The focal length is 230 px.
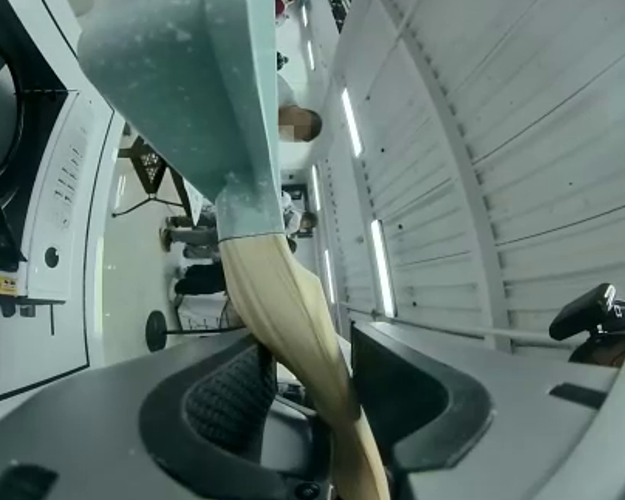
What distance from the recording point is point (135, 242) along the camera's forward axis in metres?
1.848

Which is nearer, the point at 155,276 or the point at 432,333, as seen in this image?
the point at 155,276

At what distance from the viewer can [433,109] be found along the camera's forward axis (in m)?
1.764

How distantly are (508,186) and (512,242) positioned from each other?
17.03 inches

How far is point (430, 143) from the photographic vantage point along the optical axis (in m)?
2.159

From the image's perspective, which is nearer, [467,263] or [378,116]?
[467,263]

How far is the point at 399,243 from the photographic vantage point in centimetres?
307.7

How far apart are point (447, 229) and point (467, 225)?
0.512 m

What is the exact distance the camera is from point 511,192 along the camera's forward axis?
142.6 cm

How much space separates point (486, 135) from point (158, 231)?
332.0 cm

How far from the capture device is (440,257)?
234.8 centimetres

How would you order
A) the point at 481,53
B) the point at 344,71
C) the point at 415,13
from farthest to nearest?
the point at 344,71
the point at 415,13
the point at 481,53

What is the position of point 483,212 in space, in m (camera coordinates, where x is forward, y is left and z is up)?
(1.662, -1.412, 0.262)

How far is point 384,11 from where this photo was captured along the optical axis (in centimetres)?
195.3

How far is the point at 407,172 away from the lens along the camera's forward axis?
2.657 meters

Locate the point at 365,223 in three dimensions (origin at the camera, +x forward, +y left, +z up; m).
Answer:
(3.655, -0.852, 0.408)

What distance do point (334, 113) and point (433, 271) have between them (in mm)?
3321

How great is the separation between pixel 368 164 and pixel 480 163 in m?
2.113

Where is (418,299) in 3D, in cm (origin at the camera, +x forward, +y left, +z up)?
(280.4, -131.3, -64.6)

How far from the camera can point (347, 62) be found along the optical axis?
3.499 meters

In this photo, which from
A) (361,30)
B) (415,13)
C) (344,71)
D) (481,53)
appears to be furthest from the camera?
(344,71)

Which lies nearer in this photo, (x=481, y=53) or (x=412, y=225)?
(x=481, y=53)

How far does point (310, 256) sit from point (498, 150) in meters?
3.825
